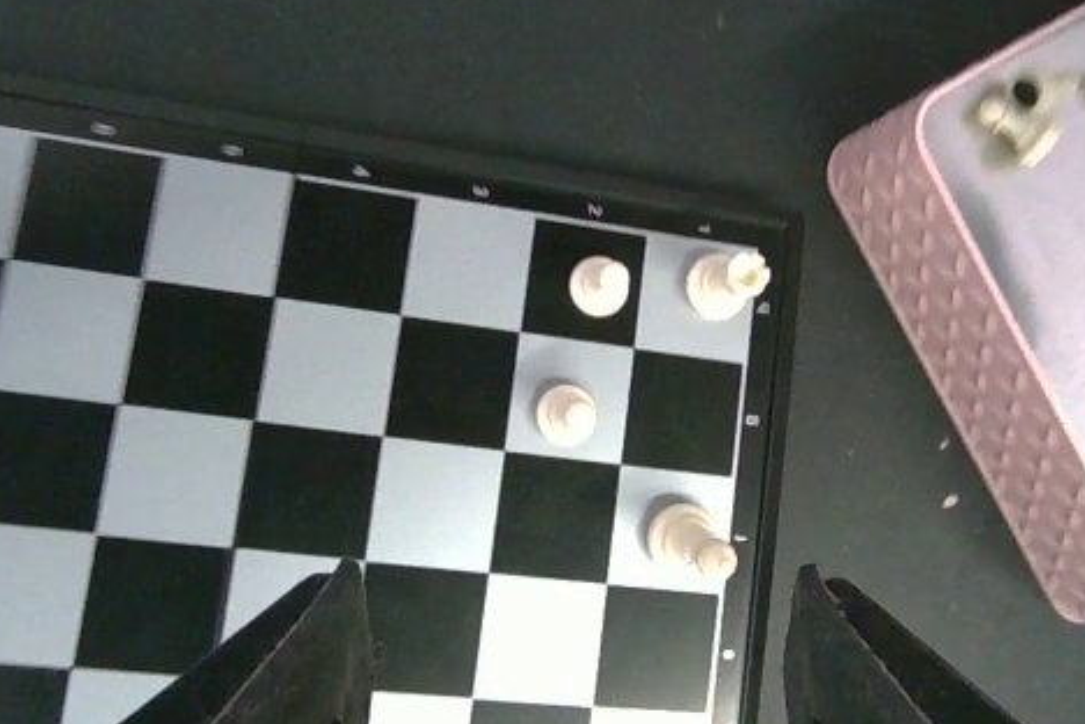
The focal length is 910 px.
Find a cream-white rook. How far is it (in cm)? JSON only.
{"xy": [564, 407], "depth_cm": 23.9}
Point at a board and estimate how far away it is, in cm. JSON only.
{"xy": [235, 356], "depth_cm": 22.8}
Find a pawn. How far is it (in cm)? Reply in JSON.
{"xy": [682, 537], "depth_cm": 23.1}
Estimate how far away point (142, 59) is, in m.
0.246
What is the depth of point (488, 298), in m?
0.242
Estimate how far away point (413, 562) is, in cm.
23.1
